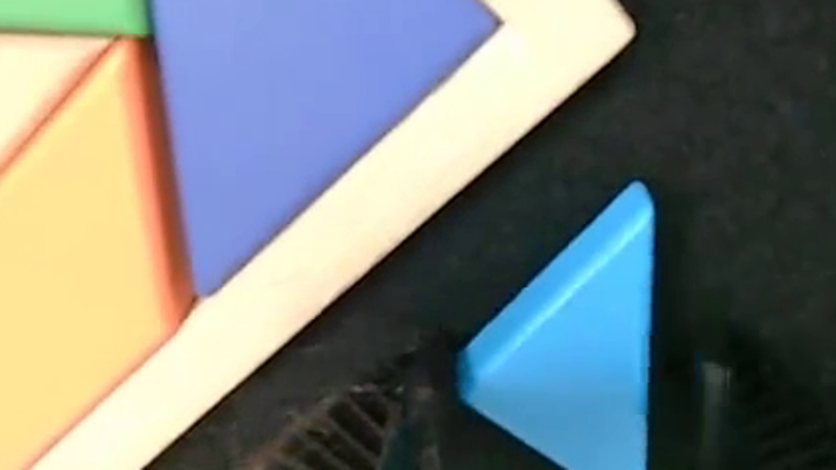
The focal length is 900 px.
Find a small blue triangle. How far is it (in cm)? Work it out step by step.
Location: (557, 365)
Endpoints: (471, 343), (649, 349)
Apparent span = √((649 - 471)² + (349 - 343)²) = 178 px
Physical span ≈ 2.3 cm
Distance = focal length · physical span / apparent span = 900 · 2.3 / 178 = 11.6 cm
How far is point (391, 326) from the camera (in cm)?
11.9
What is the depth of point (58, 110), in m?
0.097
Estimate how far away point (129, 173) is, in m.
0.099
